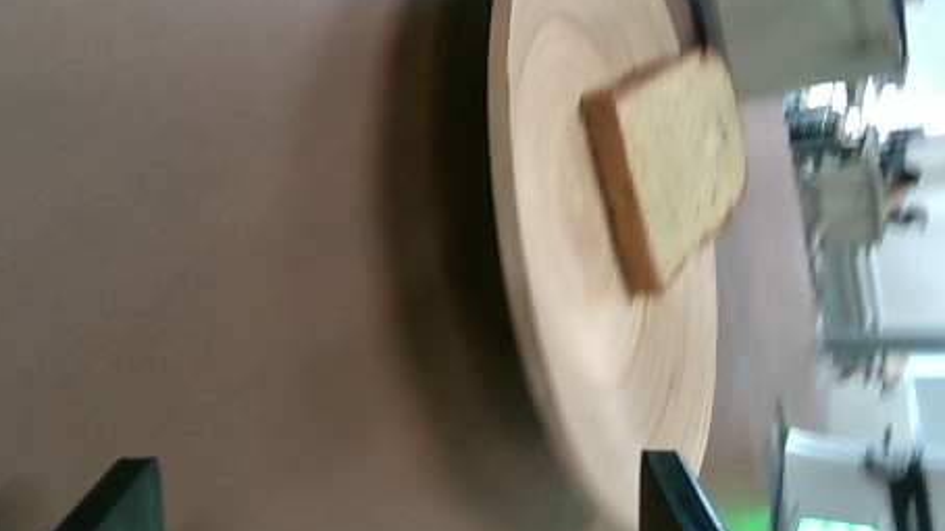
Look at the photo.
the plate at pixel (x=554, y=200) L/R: right
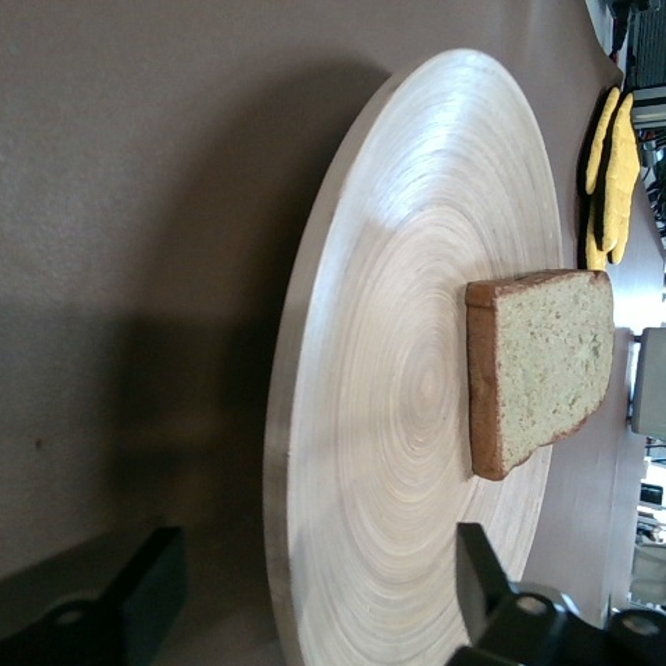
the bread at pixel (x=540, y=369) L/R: right
